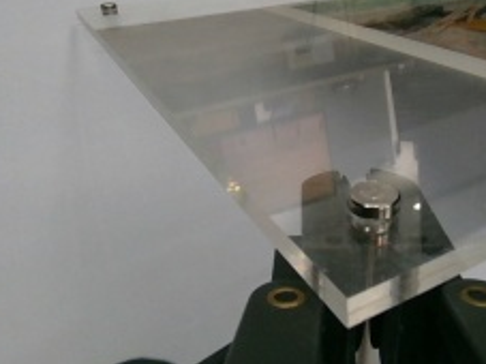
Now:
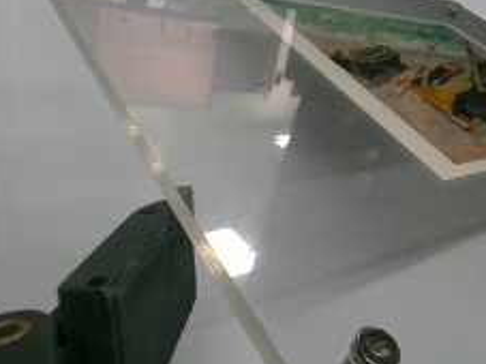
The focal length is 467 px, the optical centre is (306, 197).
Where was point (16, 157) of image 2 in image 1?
[80, 192]
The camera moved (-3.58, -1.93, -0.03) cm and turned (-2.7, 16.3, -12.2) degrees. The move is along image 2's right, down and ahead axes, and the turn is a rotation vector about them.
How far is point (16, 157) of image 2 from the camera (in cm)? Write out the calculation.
Same point in image 1: (80, 192)
Lens distortion: small
Corrected for the turn = (80, 192) rotated by (2.7, -16.3, 12.2) degrees = (-106, 92)
Disparity in x = -106 - 16 = -122 px
Pixels from centre = -106 - 306 = -412 px
Depth = (focal length * move right - pixels from centre * move ahead) / disparity = (467 * (-3.58) - (-412) * (-0.03)) / (-122) = (-1671.86 - 12.36) / (-122) = -1684.22 / (-122) = 13.8 cm
